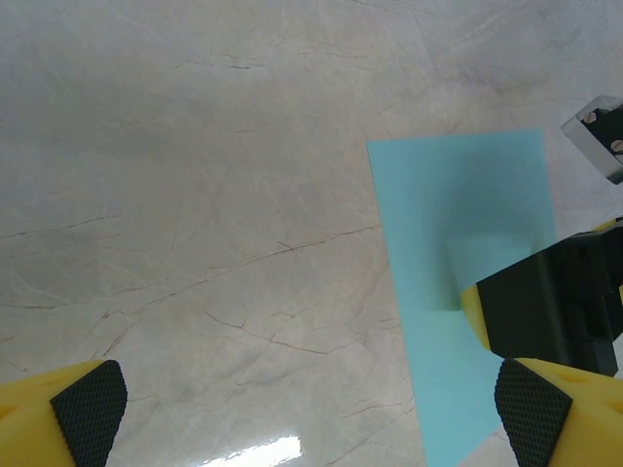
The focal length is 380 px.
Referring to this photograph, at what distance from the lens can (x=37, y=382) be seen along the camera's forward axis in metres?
0.08

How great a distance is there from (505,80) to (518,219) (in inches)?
4.08

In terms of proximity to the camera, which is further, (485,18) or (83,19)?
(485,18)

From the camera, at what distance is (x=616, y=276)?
157mm

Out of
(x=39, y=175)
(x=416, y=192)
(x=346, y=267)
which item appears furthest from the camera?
(x=416, y=192)

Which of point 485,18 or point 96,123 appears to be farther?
point 485,18

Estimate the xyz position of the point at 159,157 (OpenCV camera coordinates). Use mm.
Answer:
(-54, -29, 140)

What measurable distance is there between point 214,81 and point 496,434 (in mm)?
265

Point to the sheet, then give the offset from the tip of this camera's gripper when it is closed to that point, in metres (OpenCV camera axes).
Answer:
(458, 244), offset (0.093, -0.029, 0.142)

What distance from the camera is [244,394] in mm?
152

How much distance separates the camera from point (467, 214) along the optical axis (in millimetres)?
242

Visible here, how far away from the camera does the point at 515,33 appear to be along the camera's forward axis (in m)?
0.29

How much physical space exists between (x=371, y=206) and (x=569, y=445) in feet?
0.46

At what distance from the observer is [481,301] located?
0.19 m

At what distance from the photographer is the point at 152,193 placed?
0.452ft

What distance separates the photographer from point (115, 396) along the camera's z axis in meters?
0.09

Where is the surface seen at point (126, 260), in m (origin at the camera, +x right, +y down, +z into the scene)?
(-0.062, 0.009, 0.131)

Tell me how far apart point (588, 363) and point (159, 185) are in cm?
18.7
